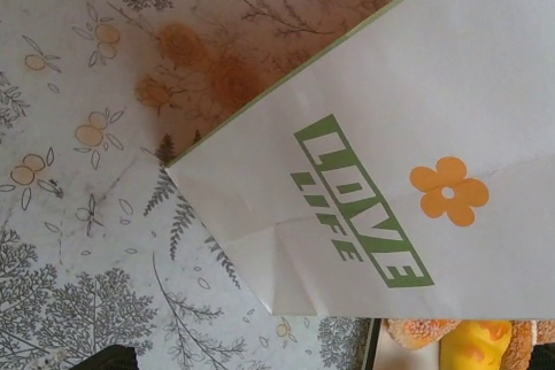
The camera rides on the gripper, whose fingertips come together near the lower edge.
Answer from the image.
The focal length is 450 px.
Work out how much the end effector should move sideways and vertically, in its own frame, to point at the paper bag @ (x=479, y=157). 4.2 centimeters to the right, 2.8 centimeters up
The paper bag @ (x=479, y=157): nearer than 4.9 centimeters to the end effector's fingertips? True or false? False
